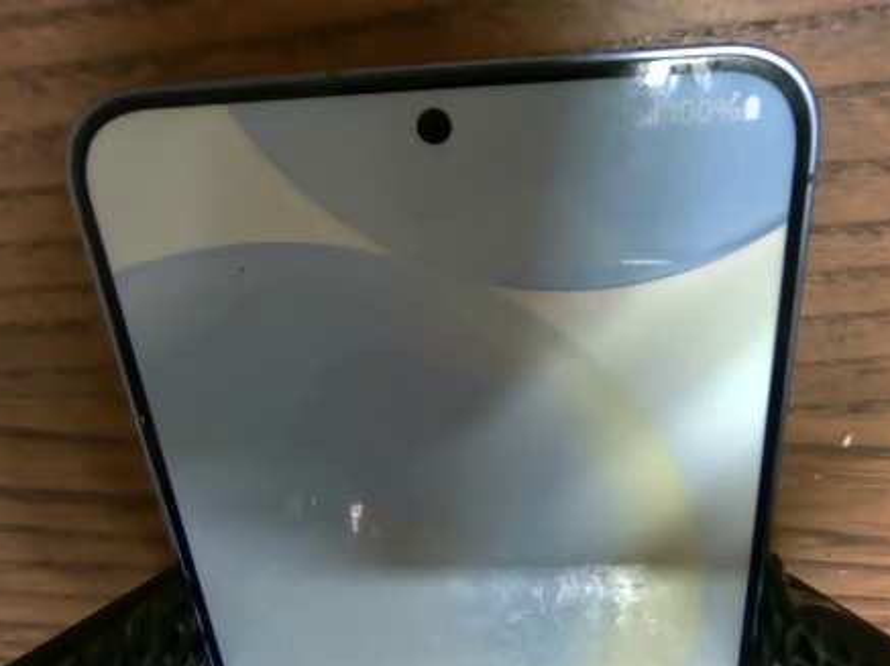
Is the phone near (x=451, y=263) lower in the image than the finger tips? No
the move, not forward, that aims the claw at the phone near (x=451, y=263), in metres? Left by 0.00 meters, up by 0.05 meters
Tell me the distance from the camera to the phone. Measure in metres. 0.07 meters
